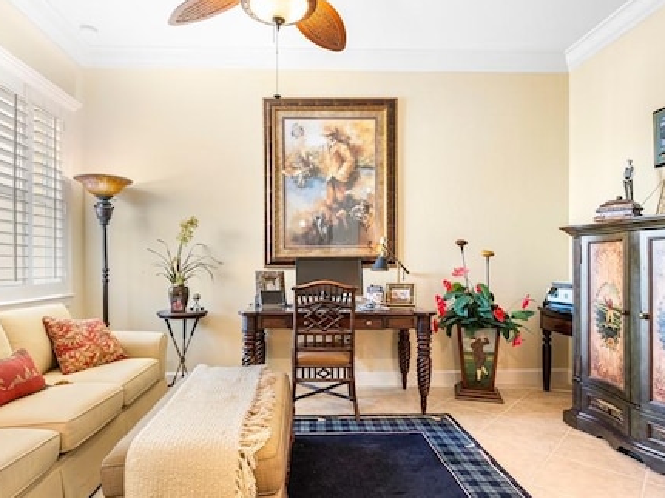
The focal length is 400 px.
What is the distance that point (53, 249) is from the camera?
322 cm

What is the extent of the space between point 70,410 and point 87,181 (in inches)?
78.3

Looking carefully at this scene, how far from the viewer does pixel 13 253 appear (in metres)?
2.76

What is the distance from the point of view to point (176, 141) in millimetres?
3687

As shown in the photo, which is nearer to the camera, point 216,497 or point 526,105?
point 216,497

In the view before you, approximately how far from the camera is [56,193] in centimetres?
328

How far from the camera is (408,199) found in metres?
3.81

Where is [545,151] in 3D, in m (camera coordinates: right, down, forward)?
(2.01, -0.92, 3.89)

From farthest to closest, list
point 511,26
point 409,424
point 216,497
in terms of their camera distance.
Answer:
point 511,26, point 409,424, point 216,497

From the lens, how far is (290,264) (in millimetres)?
3710

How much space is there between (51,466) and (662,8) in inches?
180

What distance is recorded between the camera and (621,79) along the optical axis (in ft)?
10.9

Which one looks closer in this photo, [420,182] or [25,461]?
[25,461]

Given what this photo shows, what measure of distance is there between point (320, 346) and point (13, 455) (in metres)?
1.87

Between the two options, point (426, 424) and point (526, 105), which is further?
point (526, 105)

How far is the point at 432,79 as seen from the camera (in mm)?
3842

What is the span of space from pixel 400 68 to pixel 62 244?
336 cm

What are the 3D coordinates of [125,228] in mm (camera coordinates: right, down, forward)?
(-1887, -179, 3636)

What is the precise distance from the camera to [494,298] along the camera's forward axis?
3782 millimetres

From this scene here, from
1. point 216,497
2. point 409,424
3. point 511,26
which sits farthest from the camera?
point 511,26

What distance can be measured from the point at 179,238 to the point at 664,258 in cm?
349

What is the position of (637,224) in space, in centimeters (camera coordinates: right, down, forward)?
(177, -14, 239)

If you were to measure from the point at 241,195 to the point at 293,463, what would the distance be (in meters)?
2.33
